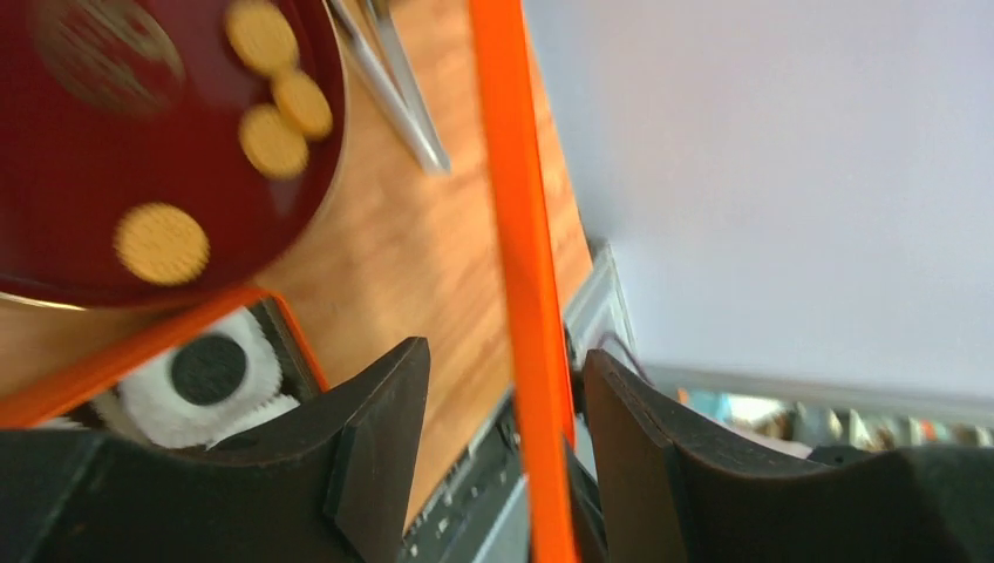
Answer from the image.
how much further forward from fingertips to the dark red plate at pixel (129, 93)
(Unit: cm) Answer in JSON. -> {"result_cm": 19.9}
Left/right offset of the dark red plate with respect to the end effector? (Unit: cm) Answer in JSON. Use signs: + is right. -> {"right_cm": -23.2}
